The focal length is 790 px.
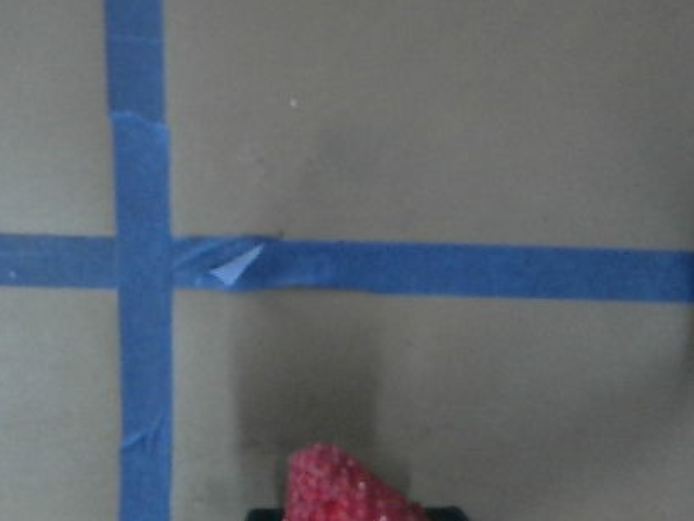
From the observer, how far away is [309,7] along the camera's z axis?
13.4 centimetres

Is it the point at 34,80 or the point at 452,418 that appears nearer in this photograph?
the point at 34,80

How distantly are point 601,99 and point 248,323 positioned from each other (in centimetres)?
7.5

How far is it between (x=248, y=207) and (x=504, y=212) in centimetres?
4.6

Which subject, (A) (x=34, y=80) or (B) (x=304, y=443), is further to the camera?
(B) (x=304, y=443)

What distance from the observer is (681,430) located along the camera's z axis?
0.520ft

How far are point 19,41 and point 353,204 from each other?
64mm

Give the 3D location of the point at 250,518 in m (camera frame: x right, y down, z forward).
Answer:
(-0.019, 0.050, 0.151)

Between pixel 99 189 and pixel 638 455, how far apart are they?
11.6 cm

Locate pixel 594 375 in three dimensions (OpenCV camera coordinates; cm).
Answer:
(4.7, 2.2, 15.4)

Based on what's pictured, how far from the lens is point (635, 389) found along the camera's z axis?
0.156 m

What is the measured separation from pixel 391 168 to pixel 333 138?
0.038ft

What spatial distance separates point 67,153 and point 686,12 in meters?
0.109

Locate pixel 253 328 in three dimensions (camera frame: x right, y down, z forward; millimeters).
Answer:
(-18, 13, 147)

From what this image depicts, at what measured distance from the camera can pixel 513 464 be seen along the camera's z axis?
0.158 m

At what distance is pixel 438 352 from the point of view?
0.151 metres

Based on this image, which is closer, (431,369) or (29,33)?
(29,33)

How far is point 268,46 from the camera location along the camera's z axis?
0.442 ft

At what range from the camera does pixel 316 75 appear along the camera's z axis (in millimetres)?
137

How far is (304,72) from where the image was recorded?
0.447 feet

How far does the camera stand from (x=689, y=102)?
0.142 m
